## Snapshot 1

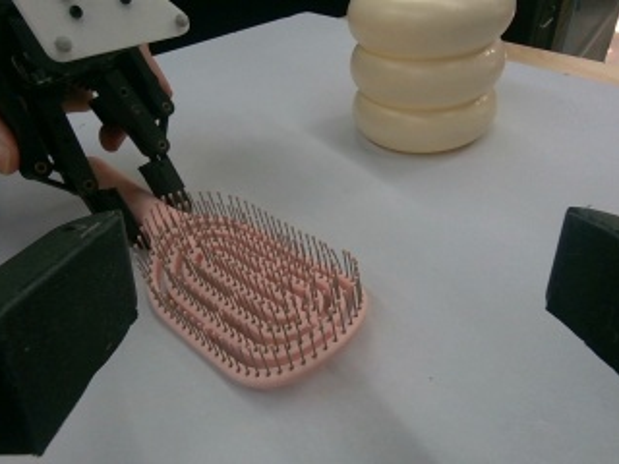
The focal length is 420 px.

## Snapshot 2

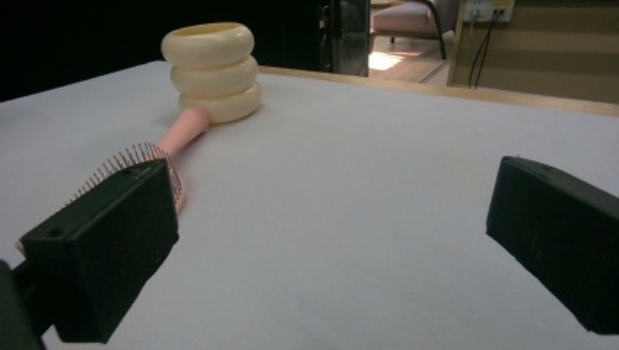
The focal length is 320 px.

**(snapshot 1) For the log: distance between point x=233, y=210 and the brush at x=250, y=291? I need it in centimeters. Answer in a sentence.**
The brush at x=250, y=291 lies at a distance from point x=233, y=210 of about 8.2 cm.

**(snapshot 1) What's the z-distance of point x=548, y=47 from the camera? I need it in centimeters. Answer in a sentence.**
Point x=548, y=47 lies at roughly 138.7 cm from the camera.

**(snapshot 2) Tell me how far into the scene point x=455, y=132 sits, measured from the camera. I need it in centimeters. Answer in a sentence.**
Point x=455, y=132 lies at roughly 30.9 cm from the camera.

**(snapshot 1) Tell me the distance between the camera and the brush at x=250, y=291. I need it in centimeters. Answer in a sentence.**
In camera coordinates, the brush at x=250, y=291 has a depth of 19.9 cm.

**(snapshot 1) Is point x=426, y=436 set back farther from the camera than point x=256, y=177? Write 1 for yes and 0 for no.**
0

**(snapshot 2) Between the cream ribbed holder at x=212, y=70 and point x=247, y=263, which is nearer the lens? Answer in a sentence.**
Between point x=247, y=263 and the cream ribbed holder at x=212, y=70, the one that comes first in depth is point x=247, y=263.

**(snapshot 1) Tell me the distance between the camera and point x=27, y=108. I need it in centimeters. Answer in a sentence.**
Point x=27, y=108 has a depth from the camera of 19.4 cm.

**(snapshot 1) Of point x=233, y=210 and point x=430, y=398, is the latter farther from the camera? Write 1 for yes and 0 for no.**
0

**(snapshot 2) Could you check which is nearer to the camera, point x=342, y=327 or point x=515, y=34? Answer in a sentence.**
Between point x=342, y=327 and point x=515, y=34, the one that comes first in depth is point x=342, y=327.

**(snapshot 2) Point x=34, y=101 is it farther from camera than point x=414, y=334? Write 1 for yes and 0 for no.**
1

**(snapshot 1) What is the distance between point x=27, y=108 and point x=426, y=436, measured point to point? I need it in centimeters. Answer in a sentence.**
Point x=27, y=108 and point x=426, y=436 are 22.0 cm apart.

